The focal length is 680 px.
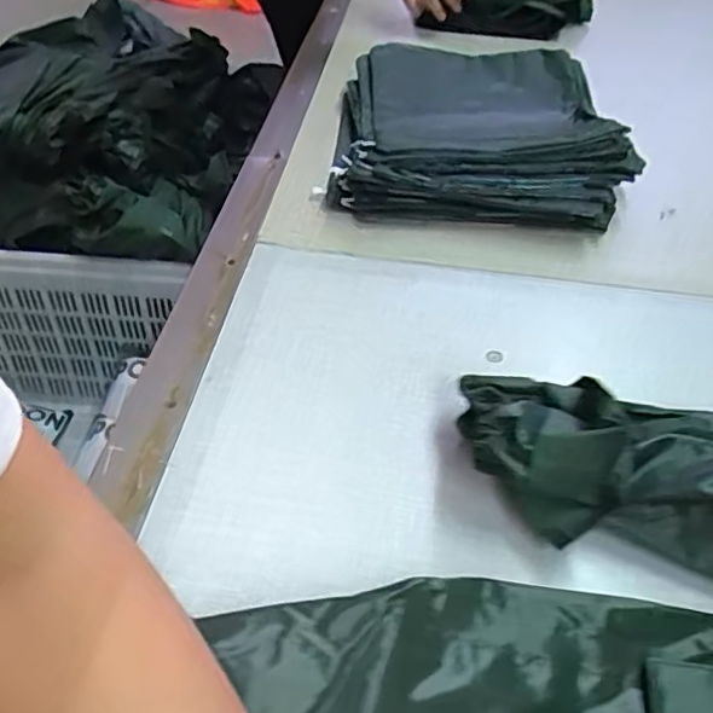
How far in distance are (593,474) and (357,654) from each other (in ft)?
0.60

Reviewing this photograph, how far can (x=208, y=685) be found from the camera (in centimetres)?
25.5

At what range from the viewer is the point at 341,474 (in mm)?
490

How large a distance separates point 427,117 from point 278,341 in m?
0.41

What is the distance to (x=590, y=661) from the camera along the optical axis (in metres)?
0.39

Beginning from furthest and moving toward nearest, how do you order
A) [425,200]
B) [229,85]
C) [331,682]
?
[229,85] > [425,200] > [331,682]

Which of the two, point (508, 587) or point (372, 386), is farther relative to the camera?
point (372, 386)

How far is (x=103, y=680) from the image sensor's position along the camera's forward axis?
0.24m

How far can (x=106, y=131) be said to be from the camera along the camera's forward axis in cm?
134.4

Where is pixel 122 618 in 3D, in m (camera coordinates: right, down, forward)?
(-0.084, 0.094, 0.243)

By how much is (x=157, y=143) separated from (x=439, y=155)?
86.0cm

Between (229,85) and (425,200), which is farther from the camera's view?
(229,85)

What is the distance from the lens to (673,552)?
17.42 inches

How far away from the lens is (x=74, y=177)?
1272mm

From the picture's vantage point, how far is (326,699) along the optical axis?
1.123ft

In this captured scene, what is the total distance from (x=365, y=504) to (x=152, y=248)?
0.93 metres

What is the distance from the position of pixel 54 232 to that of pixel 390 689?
3.884 feet

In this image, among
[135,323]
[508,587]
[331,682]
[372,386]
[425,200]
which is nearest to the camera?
[331,682]

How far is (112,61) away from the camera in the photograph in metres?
1.34

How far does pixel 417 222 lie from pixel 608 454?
1.193 ft

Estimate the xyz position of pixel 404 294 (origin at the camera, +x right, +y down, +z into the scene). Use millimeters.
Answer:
(45, -58, 638)

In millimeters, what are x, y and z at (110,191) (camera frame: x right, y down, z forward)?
(-458, -307, 1269)
